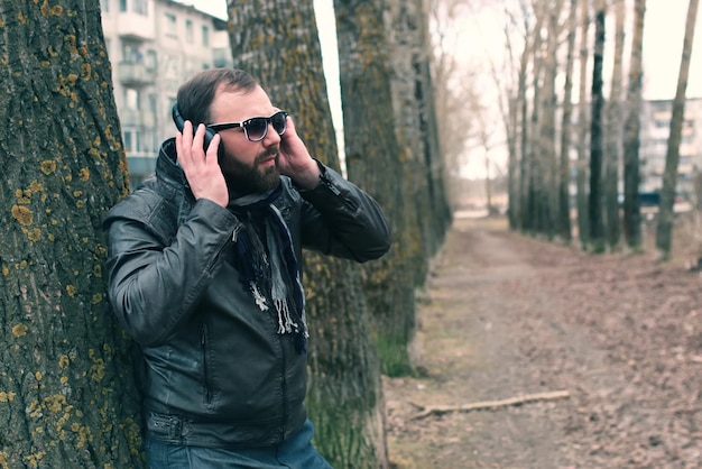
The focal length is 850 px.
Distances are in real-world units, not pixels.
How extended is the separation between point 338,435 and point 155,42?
2426cm

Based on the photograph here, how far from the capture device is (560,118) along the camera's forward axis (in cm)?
3647

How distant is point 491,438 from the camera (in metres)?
7.34

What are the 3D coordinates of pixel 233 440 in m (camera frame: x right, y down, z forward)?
(-0.37, 0.65, 2.67)

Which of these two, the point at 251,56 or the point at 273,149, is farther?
the point at 251,56

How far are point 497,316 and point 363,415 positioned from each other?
9.76 meters

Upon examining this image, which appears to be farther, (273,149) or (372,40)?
(372,40)

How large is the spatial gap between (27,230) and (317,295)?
9.47ft

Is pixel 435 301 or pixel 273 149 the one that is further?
pixel 435 301

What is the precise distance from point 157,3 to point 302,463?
91.8 feet

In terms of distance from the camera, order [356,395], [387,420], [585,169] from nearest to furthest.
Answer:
1. [356,395]
2. [387,420]
3. [585,169]

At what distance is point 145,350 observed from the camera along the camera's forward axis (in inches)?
109

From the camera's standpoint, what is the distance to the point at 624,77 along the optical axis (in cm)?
2650

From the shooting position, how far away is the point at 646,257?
24.2m

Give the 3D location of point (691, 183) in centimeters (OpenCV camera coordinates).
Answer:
(1170, -175, 2927)

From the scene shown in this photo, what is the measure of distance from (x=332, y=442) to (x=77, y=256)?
3179 millimetres

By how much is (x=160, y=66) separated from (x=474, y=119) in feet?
137

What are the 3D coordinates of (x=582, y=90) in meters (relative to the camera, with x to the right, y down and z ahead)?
(7.95, -4.95, 29.25)

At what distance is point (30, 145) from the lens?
2.74 m

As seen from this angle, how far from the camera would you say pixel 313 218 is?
3318 millimetres

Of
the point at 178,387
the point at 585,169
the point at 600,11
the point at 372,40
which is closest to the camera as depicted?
the point at 178,387

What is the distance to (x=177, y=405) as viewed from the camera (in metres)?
2.65

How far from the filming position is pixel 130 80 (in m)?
26.8
